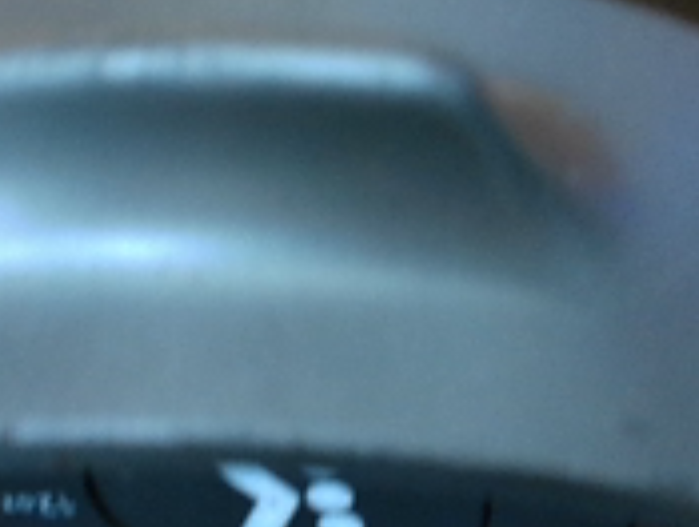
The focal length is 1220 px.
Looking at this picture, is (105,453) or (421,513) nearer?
(105,453)

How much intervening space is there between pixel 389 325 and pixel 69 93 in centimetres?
2.0

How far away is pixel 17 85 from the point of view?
0.201 ft

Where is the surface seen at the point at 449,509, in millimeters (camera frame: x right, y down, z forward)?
(9, 23, 119)

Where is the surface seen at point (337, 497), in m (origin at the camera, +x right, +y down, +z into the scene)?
(-0.001, 0.022, 0.119)

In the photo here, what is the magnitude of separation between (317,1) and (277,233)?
0.016m

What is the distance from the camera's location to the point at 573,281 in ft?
0.217

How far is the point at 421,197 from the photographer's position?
0.207 feet

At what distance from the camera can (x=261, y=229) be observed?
6.2 cm

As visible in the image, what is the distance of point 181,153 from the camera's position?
2.44 inches

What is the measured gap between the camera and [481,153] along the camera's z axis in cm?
6.3

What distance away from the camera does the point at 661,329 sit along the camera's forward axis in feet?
0.220

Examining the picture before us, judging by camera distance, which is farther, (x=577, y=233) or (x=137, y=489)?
(x=137, y=489)

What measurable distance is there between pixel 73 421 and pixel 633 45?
4.2cm

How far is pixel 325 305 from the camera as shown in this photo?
0.202ft

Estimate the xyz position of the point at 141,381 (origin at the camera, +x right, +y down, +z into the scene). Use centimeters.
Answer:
(-1.0, 0.6, 6.0)

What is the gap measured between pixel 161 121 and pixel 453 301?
0.057ft

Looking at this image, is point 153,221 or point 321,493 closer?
point 153,221

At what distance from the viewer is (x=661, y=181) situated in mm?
73
